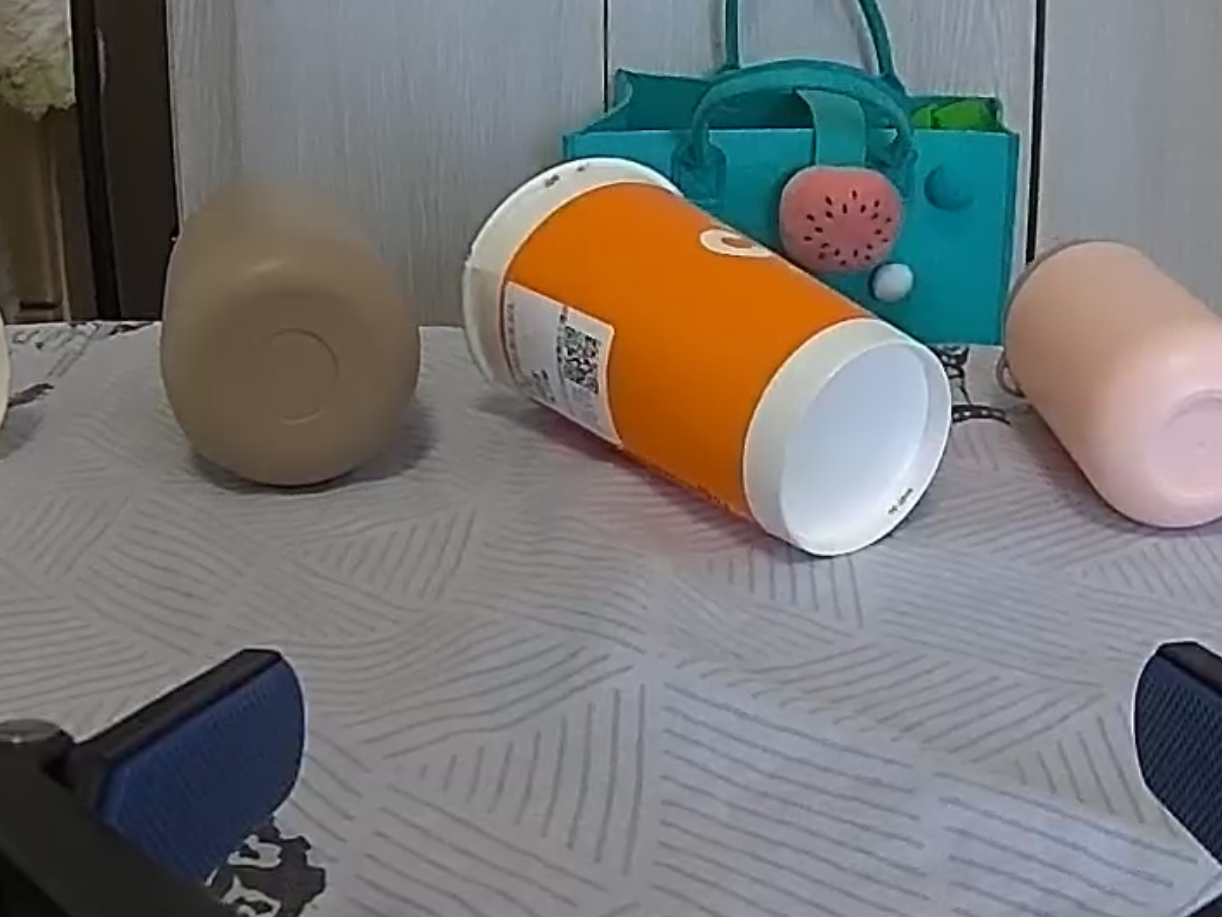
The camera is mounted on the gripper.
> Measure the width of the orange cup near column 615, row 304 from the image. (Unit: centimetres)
Best guess: 6.5 centimetres.
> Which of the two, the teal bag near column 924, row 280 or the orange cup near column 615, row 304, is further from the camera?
Farther: the teal bag
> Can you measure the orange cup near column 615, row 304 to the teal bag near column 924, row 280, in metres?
About 0.520 metres apart.
